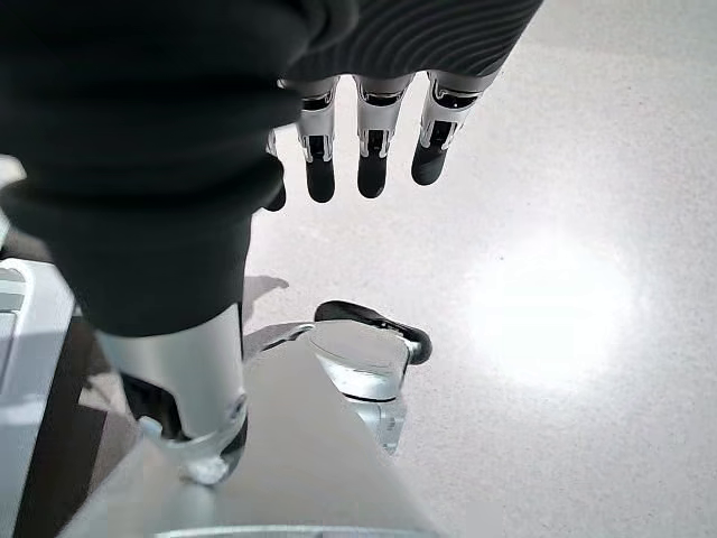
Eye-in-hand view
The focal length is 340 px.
[request] What's the distance between the point at (434, 280) and the point at (672, 363)?
Options: 57.6 centimetres | 120.8 centimetres | 83.4 centimetres | 39.8 centimetres
[reply] 39.8 centimetres
[request] Length of the straight line joining the point at (220, 370) and the point at (714, 284)?
Options: 80.2 centimetres | 139.4 centimetres
[reply] 80.2 centimetres
[request] Give me the direct distance from the point at (635, 485) to the point at (688, 235).
Options: 81.4 centimetres | 157.8 centimetres | 305.7 centimetres | 42.0 centimetres
[reply] 42.0 centimetres
[request] Compute the depth of the point at (434, 280) in camera coordinates.
Options: 34.6 centimetres | 63.4 centimetres | 116.4 centimetres | 18.8 centimetres
[reply] 63.4 centimetres
[request] Depth estimate for the point at (714, 284), please.
Options: 57.0 centimetres | 263.7 centimetres | 122.6 centimetres | 26.5 centimetres
[reply] 57.0 centimetres
[request] Need depth of the point at (672, 363) from the camera.
Options: 39.4 centimetres | 55.6 centimetres | 78.6 centimetres | 27.9 centimetres
[reply] 55.6 centimetres
[request] At what distance from the camera does the point at (635, 485) appear?
Options: 18.6 centimetres | 31.7 centimetres | 53.9 centimetres
[reply] 53.9 centimetres
